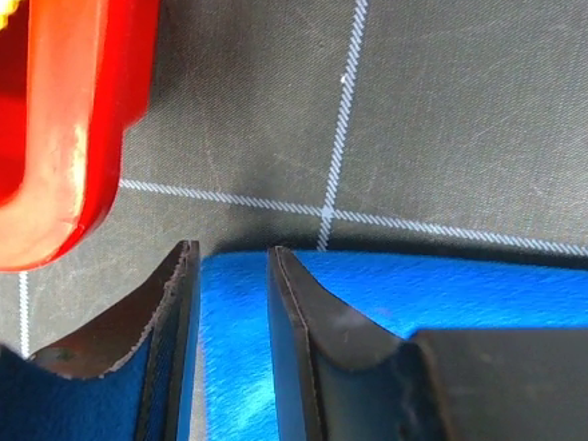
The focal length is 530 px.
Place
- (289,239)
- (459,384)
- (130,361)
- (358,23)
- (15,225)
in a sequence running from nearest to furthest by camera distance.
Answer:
(459,384), (130,361), (15,225), (358,23), (289,239)

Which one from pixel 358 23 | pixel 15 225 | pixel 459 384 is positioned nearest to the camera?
pixel 459 384

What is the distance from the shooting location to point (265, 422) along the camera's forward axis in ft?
0.619

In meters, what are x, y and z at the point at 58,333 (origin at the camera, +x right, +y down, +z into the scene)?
(-0.088, 0.042, 0.190)

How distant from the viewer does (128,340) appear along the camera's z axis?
0.262 ft

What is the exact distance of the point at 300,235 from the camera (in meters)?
0.171

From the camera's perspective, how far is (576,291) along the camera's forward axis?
0.164 m

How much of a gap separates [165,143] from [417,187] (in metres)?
0.080

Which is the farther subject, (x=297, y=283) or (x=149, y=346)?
(x=297, y=283)

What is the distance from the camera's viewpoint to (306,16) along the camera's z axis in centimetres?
14.9

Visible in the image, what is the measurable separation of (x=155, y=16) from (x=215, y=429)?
0.468 ft

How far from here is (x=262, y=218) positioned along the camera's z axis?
0.556ft

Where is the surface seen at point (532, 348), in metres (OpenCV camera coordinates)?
(0.015, 0.008, 0.036)

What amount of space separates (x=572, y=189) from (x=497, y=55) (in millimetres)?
45

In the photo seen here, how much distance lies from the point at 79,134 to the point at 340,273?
0.329 feet

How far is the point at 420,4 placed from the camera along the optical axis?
14.6 cm

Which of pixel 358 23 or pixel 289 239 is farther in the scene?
pixel 289 239

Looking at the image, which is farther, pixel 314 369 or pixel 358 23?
pixel 358 23

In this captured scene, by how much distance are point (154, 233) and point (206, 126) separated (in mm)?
41

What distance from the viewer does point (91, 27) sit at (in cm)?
7.8

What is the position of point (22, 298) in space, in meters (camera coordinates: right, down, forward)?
(-0.101, 0.029, 0.187)

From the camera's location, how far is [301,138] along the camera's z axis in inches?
6.31

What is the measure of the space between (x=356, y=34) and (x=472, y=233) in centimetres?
7.0
